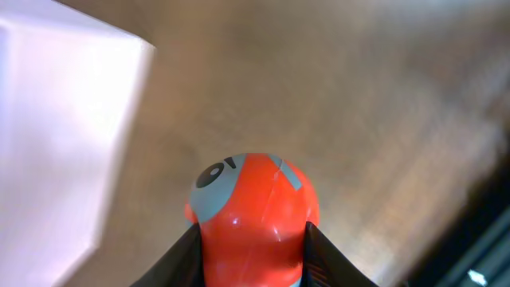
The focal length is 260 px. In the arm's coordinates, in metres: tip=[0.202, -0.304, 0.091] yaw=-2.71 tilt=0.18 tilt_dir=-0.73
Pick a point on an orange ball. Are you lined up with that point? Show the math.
Orange ball: pixel (252, 204)
Where the gripper would land: (254, 235)
Gap right in the image ≈ 0.001 m
Gap up in the image ≈ 0.018 m
Image right, in the arm's axes = (cos(yaw), sin(yaw)) = (cos(-2.71), sin(-2.71)) = (-0.908, -0.418)
Image up, in the arm's axes = (-sin(yaw), cos(yaw)) = (0.418, -0.908)
Move = gap right · image right + gap up · image up = 0.001 · (-0.908, -0.418) + 0.018 · (0.418, -0.908) = (0.007, -0.017) m
New position = tip + move = (0.202, -0.304) + (0.007, -0.017) = (0.209, -0.321) m
Length of the move = √(0.007² + (-0.017)²) = 0.018 m
Lined up (within 0.02 m)? 0.018 < 0.02, so yes
